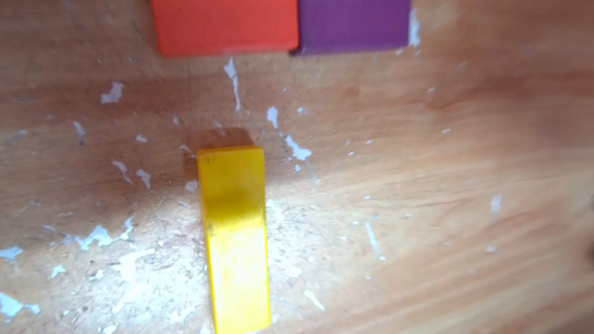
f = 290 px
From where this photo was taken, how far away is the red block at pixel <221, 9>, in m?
0.118
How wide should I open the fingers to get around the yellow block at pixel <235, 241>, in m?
0.030
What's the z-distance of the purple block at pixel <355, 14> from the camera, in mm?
135
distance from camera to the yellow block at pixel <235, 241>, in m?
0.141
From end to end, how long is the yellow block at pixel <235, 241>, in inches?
3.6
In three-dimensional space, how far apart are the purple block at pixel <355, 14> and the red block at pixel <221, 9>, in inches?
2.4
